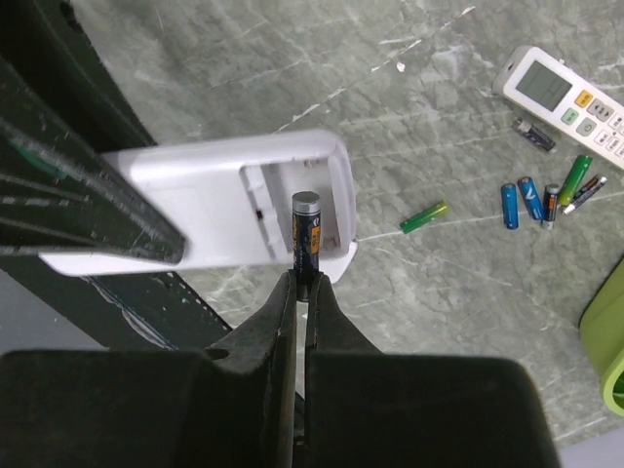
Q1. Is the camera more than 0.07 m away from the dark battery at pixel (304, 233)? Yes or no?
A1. Yes.

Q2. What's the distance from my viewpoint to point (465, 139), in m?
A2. 0.309 m.

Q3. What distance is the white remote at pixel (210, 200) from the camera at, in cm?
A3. 13.1 cm.

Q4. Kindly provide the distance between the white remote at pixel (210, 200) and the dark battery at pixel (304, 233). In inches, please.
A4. 1.3 in.

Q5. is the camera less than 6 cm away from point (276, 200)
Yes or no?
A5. No.

